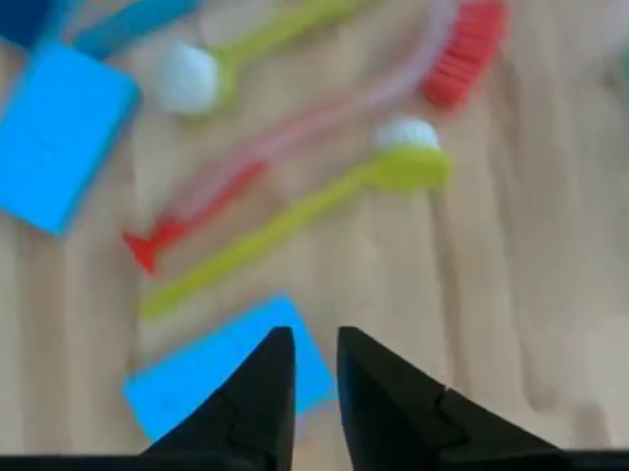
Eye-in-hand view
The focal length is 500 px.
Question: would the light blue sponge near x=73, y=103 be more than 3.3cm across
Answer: Yes.

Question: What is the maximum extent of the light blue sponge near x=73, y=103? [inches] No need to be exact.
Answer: 4in.

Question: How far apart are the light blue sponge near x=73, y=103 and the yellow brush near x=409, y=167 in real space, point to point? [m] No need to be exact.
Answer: 0.20m.

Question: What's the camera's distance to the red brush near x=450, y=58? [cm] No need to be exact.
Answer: 28cm.

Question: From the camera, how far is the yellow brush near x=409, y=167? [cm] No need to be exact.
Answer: 27cm.

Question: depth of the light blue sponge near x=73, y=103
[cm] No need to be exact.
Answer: 29cm.

